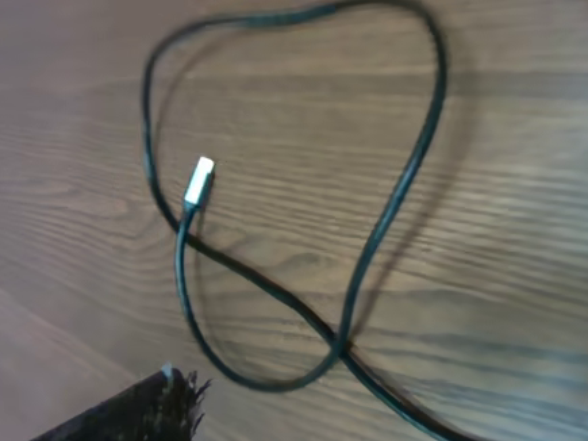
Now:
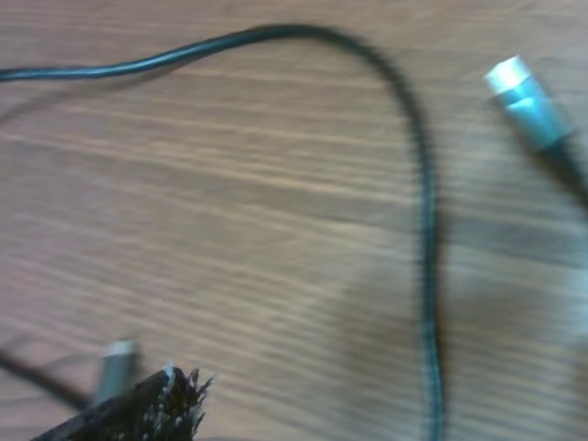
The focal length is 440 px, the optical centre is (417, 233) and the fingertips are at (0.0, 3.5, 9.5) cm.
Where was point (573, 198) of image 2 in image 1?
out of view
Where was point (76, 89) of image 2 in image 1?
[241, 32]
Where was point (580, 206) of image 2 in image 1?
out of view
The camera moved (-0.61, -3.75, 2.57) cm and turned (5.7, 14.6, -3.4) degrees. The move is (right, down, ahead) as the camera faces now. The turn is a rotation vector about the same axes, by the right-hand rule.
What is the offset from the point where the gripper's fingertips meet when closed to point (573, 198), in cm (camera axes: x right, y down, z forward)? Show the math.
In image 1: out of view, so can't triangulate
Depth by eye: about 15.1 cm
Right of the camera = (x - centre x) * depth / focal length = (573 - 417) * 15.1 / 440 = 5.4 cm
Down from the camera = (y - centre y) * depth / focal length = (198 - 233) * 15.1 / 440 = -1.2 cm
From the fingertips = (right, down, depth) - fingertips = (5.4, -1.2, 15.1) - (0.0, 3.5, 9.5) = (5.4, -4.7, 5.6) cm
Is that point where the fingertips would close? no
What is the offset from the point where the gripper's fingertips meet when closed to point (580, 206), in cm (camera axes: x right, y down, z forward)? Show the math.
In image 1: out of view, so can't triangulate
Depth by eye: about 15.0 cm
Right of the camera = (x - centre x) * depth / focal length = (580 - 417) * 15.0 / 440 = 5.6 cm
Down from the camera = (y - centre y) * depth / focal length = (206 - 233) * 15.0 / 440 = -0.9 cm
From the fingertips = (right, down, depth) - fingertips = (5.6, -0.9, 15.0) - (0.0, 3.5, 9.5) = (5.6, -4.4, 5.5) cm
Is that point where the fingertips would close? no
